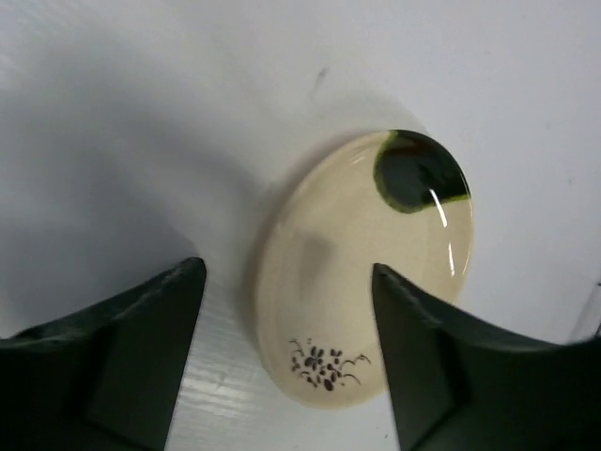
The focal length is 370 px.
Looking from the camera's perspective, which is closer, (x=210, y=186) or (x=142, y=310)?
(x=142, y=310)

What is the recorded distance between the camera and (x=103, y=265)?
12.9cm

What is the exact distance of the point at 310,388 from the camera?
0.19 metres

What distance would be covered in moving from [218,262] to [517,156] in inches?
9.38

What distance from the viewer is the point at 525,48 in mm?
244

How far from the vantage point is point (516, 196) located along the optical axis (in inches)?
11.20

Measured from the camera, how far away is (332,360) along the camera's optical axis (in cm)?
20.0

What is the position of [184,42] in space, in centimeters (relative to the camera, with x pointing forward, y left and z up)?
(12.6, 4.0, 6.4)

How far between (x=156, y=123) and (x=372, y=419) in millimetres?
226

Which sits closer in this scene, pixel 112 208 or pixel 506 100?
pixel 112 208

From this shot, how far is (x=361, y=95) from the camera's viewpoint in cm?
17.5

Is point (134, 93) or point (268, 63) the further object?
point (268, 63)

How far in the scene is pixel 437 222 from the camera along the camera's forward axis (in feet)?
0.73

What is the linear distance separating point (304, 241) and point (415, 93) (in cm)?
10.1

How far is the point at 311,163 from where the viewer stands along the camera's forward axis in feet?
0.55

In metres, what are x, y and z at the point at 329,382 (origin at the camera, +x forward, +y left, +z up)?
(0.196, -0.015, -0.082)

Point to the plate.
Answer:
(366,272)

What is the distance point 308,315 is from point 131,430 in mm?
103
